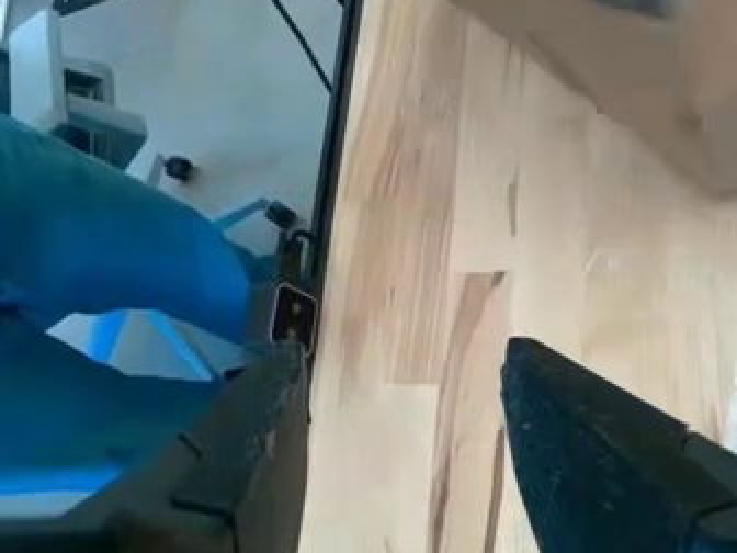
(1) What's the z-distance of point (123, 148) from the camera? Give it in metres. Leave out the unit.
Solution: 1.27
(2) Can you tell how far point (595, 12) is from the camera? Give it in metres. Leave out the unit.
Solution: 0.30
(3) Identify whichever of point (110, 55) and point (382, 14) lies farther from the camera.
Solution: point (110, 55)
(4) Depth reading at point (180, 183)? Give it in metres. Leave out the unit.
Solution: 1.83
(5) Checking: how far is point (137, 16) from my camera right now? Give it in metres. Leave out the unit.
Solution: 2.22
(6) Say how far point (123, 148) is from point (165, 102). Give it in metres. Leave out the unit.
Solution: 0.78
